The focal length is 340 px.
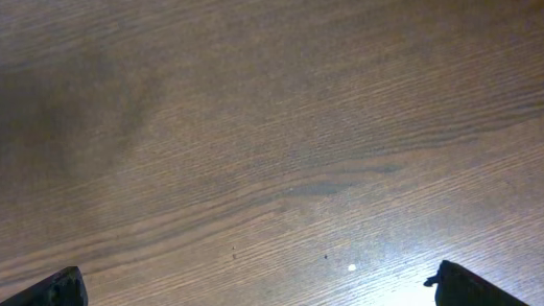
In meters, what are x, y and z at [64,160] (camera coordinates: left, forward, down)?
(0.159, 0.247, 0.005)

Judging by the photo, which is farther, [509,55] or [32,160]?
[509,55]

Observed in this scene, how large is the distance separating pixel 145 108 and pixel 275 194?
0.12 meters

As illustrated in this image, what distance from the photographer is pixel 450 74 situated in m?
0.30

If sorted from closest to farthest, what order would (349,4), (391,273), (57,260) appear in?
(57,260) < (391,273) < (349,4)

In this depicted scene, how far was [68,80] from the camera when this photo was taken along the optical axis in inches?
10.05

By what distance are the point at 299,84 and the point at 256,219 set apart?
114 mm

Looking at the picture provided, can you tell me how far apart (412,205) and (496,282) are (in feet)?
0.30

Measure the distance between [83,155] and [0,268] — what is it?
101 mm

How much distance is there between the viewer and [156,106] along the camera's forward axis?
10.30 inches

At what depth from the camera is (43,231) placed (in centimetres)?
23.8

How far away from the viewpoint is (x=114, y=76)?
10.25 inches

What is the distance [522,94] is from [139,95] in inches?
12.60

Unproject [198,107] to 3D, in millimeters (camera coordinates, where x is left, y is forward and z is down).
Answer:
(58, 266, -36)

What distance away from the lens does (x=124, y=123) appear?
0.26m

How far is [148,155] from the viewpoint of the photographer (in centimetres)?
25.6

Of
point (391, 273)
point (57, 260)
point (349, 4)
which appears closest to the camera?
point (57, 260)

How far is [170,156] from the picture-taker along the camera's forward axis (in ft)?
0.84

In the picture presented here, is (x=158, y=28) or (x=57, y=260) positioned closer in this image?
(x=57, y=260)

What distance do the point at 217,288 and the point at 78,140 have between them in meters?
0.15

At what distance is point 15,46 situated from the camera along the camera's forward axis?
0.831 ft

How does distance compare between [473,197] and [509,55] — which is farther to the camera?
[509,55]

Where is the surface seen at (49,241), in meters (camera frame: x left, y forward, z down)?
(0.165, 0.237, 0.066)
